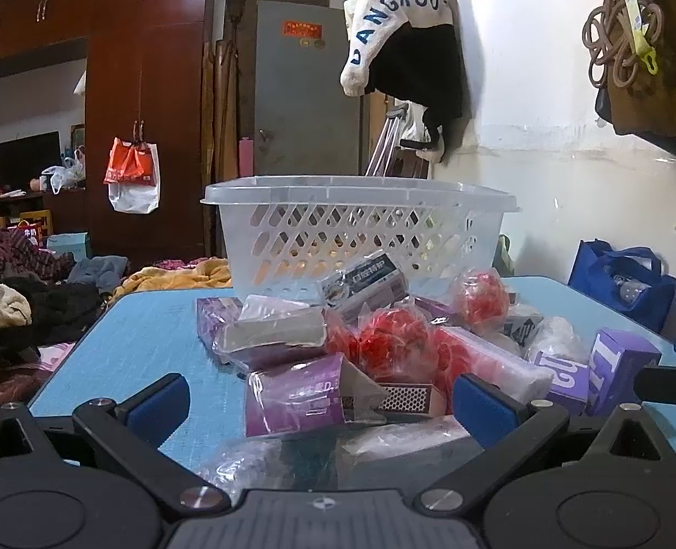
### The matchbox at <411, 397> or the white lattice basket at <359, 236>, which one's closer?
matchbox

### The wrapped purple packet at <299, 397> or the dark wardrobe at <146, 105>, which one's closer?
wrapped purple packet

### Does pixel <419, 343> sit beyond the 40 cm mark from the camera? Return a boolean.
False

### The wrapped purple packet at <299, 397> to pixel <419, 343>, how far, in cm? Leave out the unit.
7.4

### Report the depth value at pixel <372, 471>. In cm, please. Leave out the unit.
15.5

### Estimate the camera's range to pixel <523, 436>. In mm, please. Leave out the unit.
79

